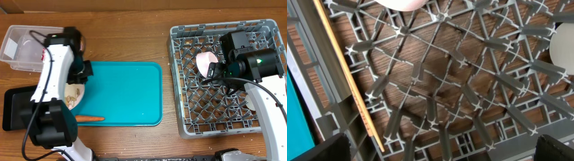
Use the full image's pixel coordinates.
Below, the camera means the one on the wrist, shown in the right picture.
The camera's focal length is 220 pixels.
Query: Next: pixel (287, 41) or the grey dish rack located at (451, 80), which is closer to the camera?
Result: pixel (287, 41)
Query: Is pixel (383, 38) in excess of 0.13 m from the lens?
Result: Yes
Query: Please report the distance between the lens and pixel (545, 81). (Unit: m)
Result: 0.333
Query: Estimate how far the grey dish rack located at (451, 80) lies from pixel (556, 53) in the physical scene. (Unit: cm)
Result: 14.7
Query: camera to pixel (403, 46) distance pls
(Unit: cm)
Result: 32.0
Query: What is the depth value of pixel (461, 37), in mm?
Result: 314
